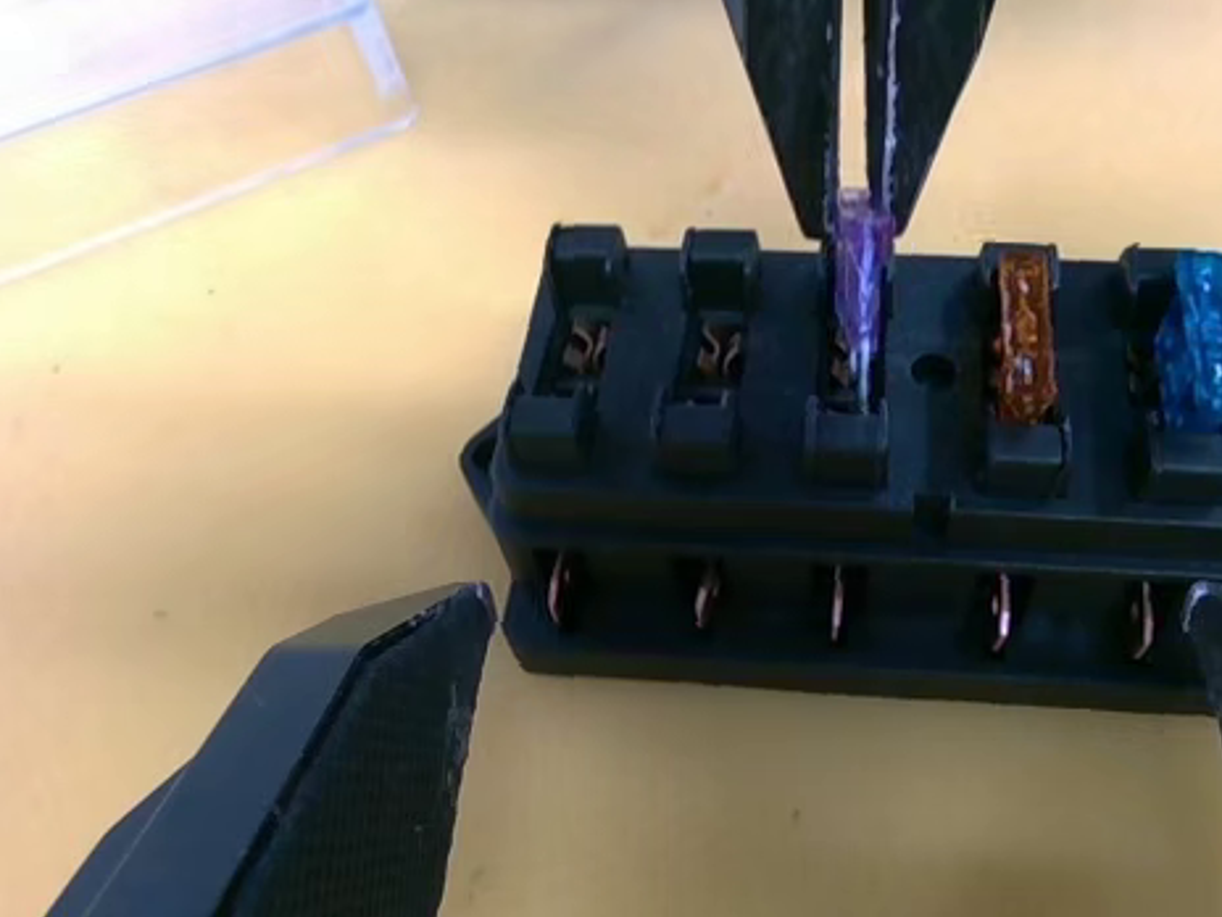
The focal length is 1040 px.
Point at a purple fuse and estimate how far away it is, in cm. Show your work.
Pixel: (862, 227)
Edge pixels: (863, 191), (863, 407)
Span in the image = 407 − 191 = 216 px
Physical span ≈ 2.2 cm
Depth = focal length × physical span / span in the image = 1040 × 2.2 / 216 = 10.6 cm
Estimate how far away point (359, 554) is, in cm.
13.4
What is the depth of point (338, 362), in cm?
14.9
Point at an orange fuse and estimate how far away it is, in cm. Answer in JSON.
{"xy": [1025, 372], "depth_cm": 10.7}
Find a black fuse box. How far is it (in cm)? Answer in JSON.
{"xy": [704, 523], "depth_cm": 10.9}
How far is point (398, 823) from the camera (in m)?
0.077
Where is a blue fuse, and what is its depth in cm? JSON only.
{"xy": [1196, 346], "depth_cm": 10.5}
